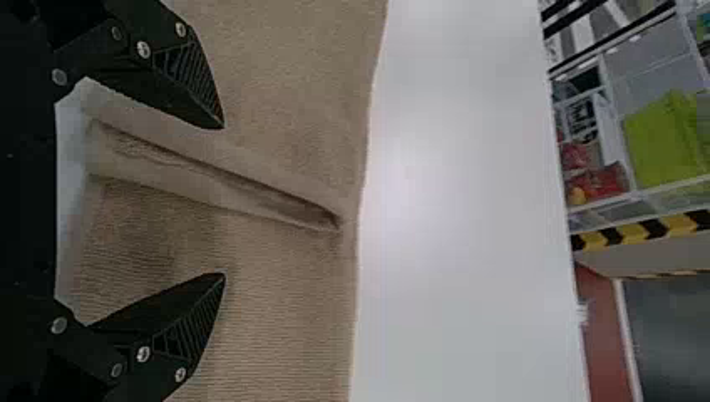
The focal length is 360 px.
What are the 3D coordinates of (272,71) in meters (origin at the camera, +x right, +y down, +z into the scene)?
(-0.063, -0.092, 0.259)

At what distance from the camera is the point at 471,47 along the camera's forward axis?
0.494m

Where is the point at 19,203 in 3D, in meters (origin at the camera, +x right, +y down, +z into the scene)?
(-0.083, 0.001, 0.088)

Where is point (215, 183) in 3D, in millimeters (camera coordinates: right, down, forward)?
(-85, -9, 213)

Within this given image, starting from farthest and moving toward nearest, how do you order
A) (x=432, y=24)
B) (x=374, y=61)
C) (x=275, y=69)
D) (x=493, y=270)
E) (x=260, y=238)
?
(x=432, y=24) → (x=493, y=270) → (x=374, y=61) → (x=275, y=69) → (x=260, y=238)

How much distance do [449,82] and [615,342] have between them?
2827mm

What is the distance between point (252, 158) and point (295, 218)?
0.158 feet

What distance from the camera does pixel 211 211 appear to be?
21.3 cm

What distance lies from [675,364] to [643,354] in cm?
60.7

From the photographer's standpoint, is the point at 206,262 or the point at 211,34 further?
the point at 211,34

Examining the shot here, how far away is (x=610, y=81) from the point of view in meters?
1.701

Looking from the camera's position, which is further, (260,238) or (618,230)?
(618,230)

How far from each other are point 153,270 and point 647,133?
5.582 ft

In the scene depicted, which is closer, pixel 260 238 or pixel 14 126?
pixel 14 126

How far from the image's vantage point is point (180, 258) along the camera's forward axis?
0.197m

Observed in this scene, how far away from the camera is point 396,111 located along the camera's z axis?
1.175 feet

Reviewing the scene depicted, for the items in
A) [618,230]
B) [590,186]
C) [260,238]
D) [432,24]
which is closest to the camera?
[260,238]

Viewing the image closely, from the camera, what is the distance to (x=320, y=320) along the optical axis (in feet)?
0.776

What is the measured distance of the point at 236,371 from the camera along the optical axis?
19.8 cm

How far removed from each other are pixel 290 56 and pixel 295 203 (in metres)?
0.115

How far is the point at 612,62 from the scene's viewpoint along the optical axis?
1842 millimetres

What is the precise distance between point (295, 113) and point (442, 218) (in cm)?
17.8

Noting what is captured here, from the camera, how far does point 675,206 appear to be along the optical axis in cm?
139.8
